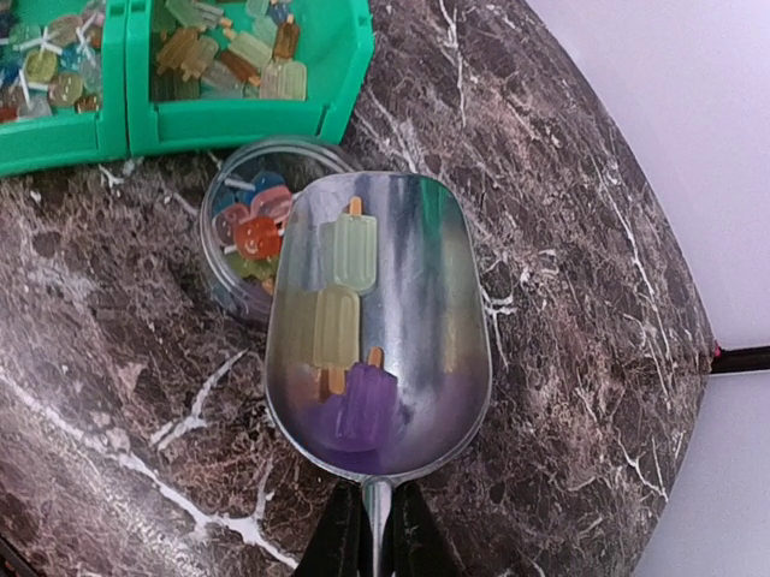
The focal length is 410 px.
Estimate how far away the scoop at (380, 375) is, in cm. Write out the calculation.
True size ≈ 5.8 cm
Opposite edges: (265, 375), (490, 375)
Apparent size = 490 - 265 = 225 px
Depth = focal length · true size / apparent size = 410 · 5.8 / 225 = 10.6 cm
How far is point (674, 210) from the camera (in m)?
0.484
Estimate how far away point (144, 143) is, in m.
0.175
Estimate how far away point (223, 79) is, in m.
0.215
